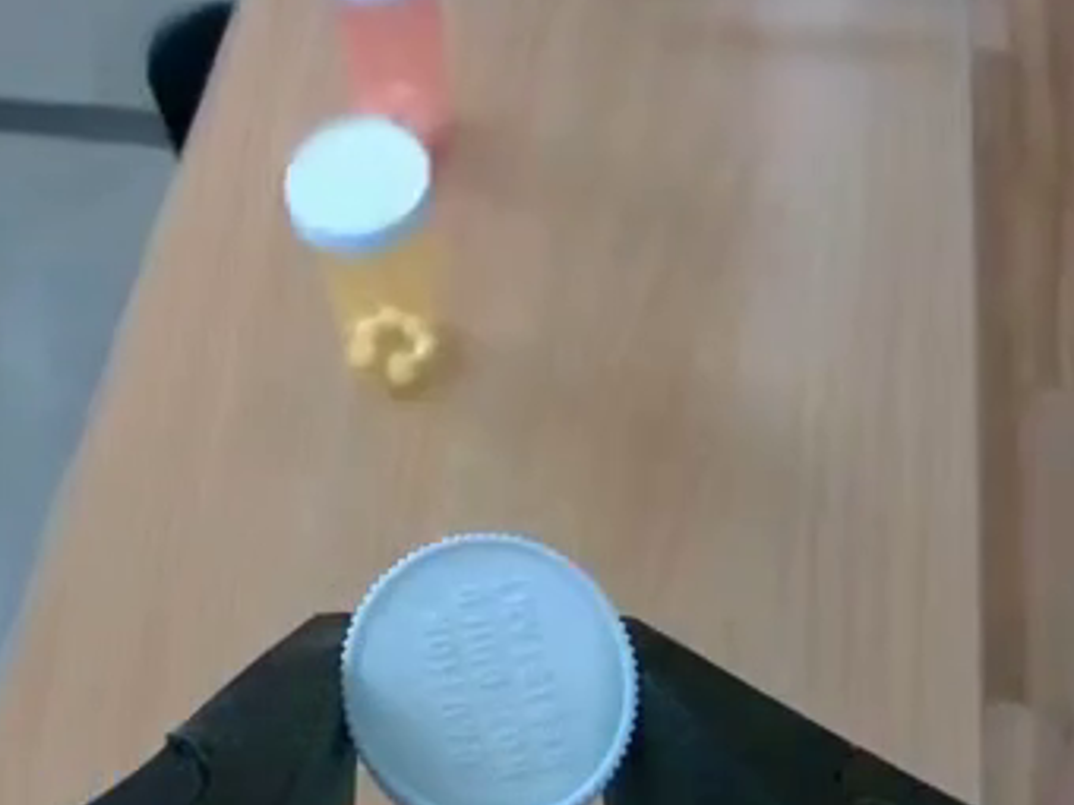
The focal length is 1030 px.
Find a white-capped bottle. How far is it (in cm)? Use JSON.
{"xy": [484, 689], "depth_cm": 8.6}
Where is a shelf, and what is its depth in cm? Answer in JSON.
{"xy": [709, 386], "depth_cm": 22.6}
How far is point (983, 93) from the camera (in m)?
0.428
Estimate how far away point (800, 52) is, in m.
0.260
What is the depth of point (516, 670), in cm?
8.6
